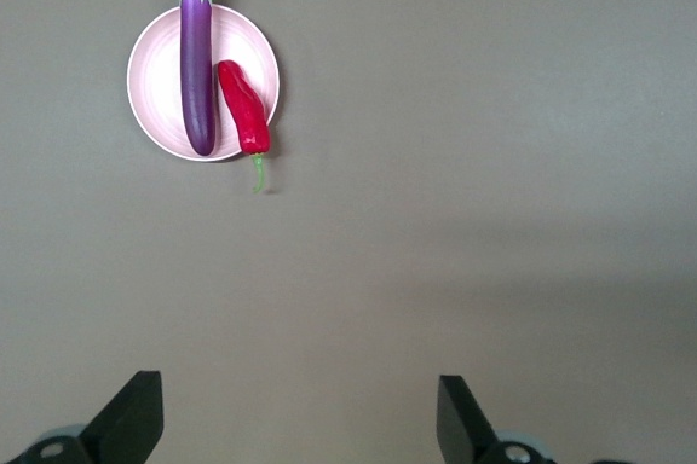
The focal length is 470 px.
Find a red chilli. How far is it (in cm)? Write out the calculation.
Pixel: (245, 104)
Edges: (236, 127), (265, 118)
Size in pixels = √((265 − 236)² + (127 − 118)²) = 30 px
Real size ≈ 3.7 cm
Depth = focal length × real size / size in pixels = 470 × 3.7 / 30 = 58.0 cm
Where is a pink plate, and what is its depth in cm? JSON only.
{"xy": [238, 41], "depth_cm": 61.2}
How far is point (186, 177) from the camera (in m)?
0.646
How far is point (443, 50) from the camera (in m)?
0.610
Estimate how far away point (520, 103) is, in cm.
61.4
